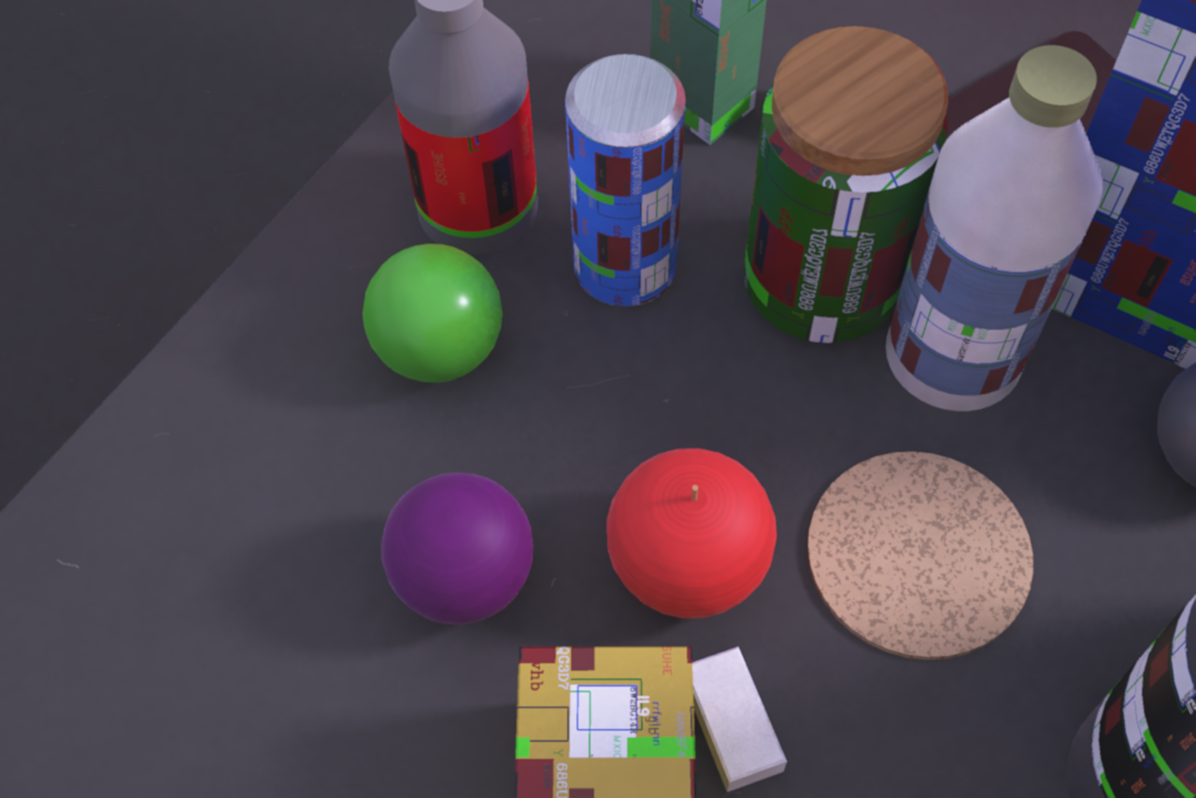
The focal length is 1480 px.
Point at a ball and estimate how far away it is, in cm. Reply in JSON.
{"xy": [457, 548], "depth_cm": 62.1}
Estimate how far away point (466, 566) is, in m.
0.622
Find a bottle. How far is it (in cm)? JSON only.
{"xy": [997, 236], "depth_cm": 60.2}
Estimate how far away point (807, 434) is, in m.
0.717
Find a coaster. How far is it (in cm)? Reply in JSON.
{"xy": [919, 555], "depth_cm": 68.0}
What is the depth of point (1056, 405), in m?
0.723
